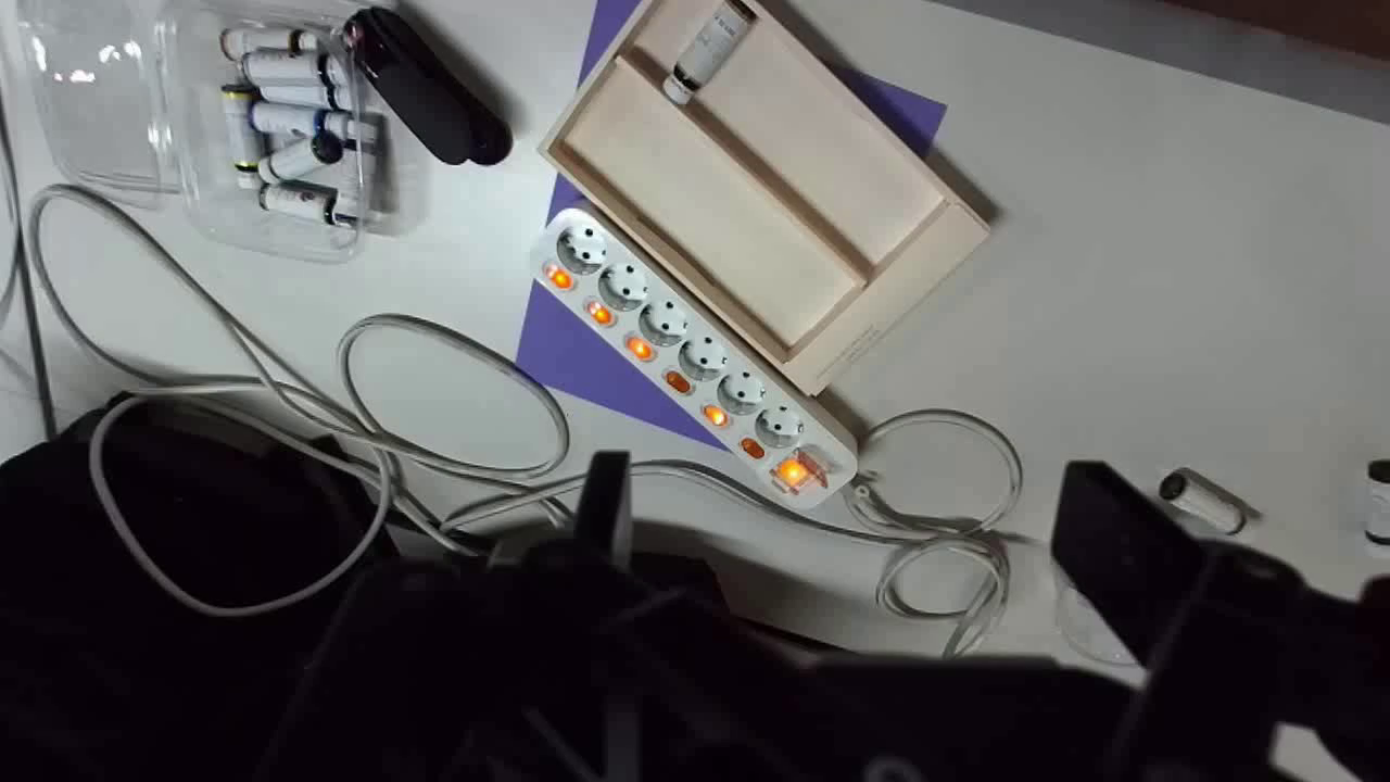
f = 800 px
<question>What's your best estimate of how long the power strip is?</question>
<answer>Roughly 12.3 inches</answer>
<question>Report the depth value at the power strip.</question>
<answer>Roughly 24.5 inches</answer>
